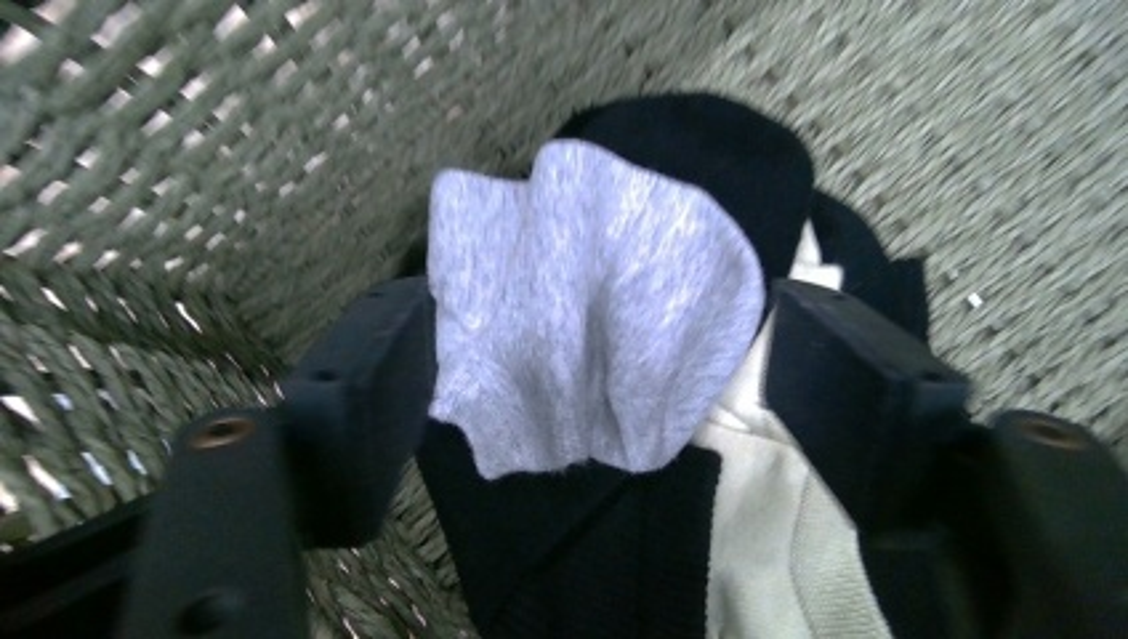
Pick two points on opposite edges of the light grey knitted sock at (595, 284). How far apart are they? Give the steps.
True size ≈ 7.8 cm
Edge pixels: (593, 144), (599, 458)
Apparent size = √((599 − 593)² + (458 − 144)²) = 314 px
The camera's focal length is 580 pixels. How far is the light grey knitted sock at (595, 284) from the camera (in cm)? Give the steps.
Distance from the camera = focal length × true size ÷ apparent size = 580 × 7.8 ÷ 314 = 14.4 cm
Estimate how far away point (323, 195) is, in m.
0.18
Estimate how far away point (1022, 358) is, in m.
0.17
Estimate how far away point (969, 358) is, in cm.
17.4
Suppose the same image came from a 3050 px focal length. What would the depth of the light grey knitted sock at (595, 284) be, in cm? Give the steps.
Distance from the camera = focal length × true size ÷ apparent size = 3050 × 7.8 ÷ 314 = 75.8 cm
